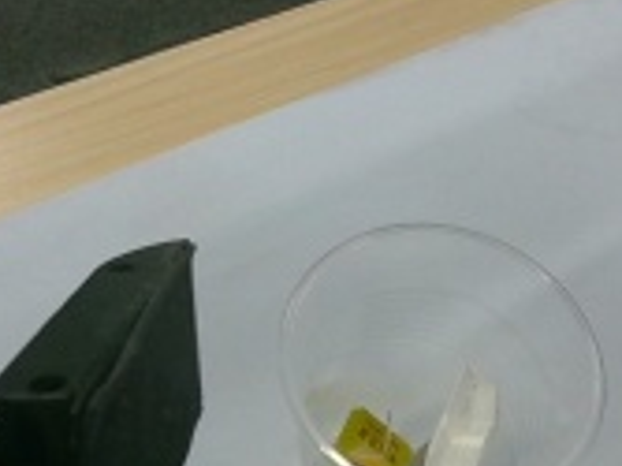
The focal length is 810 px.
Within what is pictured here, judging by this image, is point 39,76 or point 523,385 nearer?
point 523,385

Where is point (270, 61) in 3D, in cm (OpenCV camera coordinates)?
(-1.9, -8.2, 39.3)

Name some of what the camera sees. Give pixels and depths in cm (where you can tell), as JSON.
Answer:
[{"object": "clear cup", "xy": [441, 385]}, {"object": "tea bag", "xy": [463, 441], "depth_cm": 19.7}]

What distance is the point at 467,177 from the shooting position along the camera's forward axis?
13.04 inches

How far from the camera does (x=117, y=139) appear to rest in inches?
13.88

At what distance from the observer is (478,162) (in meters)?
0.337

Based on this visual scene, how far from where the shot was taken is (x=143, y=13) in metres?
1.400

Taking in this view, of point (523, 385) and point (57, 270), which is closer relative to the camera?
point (523, 385)

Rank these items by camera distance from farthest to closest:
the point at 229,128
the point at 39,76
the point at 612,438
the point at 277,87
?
the point at 39,76
the point at 277,87
the point at 229,128
the point at 612,438

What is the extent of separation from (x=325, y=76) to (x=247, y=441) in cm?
19.5

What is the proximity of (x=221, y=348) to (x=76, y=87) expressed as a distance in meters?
0.162

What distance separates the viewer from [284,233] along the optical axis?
305mm

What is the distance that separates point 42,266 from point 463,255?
0.162m

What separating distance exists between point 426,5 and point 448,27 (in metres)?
0.022

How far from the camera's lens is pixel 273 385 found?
0.877 feet

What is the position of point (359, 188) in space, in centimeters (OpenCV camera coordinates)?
(2.0, -1.8, 32.1)

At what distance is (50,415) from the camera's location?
0.067 meters

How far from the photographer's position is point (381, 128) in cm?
34.3
